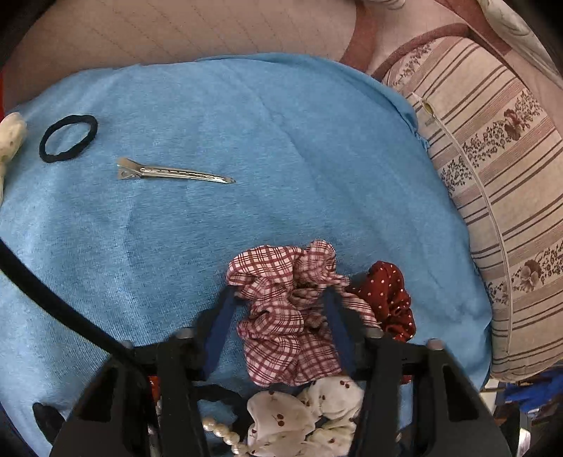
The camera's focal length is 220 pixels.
distance from camera to point (156, 90) ... 149 millimeters
depth reading for point (368, 100) ... 290 millimeters
camera range to point (226, 213) ... 137 millimeters
distance from camera to point (399, 137) ... 285 millimeters
point (401, 76) camera depth ... 308 millimeters
3D distance between point (401, 76) and point (226, 213) ... 463 millimeters
point (391, 298) depth ... 119 millimeters
point (394, 292) depth from viewpoint ... 121 millimeters
